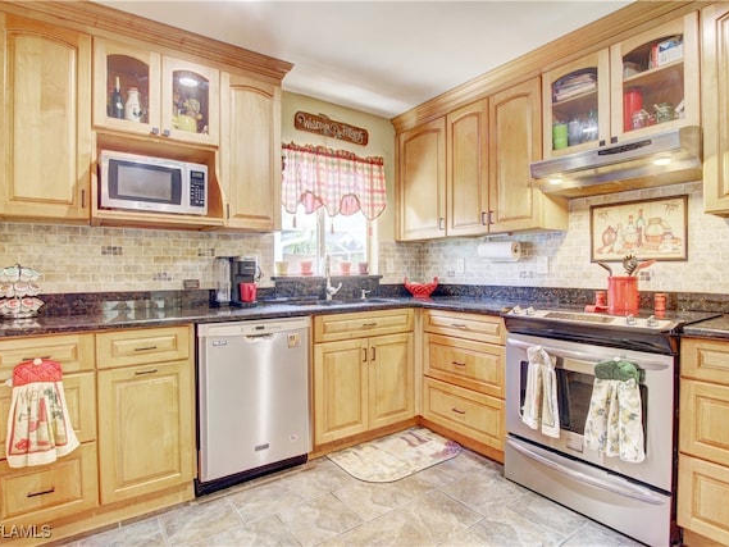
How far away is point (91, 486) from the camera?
6.39 feet

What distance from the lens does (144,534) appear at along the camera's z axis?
1928 millimetres

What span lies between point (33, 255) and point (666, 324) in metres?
3.19

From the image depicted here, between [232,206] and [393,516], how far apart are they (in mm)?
1965

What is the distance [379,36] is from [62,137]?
5.86 ft

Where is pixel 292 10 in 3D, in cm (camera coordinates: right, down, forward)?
(-37, -137, 215)

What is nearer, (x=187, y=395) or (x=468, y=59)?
(x=187, y=395)

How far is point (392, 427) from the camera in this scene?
303 centimetres

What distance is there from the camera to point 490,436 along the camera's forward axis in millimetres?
2568

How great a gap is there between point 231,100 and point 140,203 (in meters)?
0.86

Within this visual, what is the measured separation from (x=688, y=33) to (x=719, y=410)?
1.76 m

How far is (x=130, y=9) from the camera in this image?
2172mm

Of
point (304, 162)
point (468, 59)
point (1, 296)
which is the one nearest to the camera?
point (1, 296)

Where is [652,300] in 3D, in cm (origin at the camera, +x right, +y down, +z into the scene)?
(169, 16, 238)

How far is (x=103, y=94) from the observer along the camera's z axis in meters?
2.20

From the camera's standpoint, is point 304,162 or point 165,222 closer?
point 165,222

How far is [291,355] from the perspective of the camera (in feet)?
8.12

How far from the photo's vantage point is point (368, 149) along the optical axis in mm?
3613

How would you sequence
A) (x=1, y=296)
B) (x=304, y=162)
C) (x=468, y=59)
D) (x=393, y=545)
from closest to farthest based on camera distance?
1. (x=393, y=545)
2. (x=1, y=296)
3. (x=468, y=59)
4. (x=304, y=162)

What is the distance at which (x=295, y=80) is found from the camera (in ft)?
9.72

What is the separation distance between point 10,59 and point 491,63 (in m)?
2.67

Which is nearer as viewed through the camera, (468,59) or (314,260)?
(468,59)

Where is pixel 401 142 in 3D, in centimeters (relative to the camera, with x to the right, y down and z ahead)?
(34, -118, 370)
